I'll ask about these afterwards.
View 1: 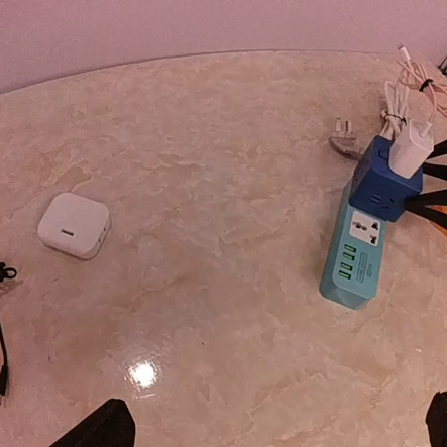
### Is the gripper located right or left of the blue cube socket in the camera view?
Left.

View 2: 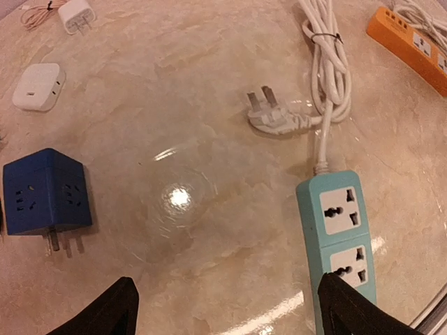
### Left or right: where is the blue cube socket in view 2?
Left.

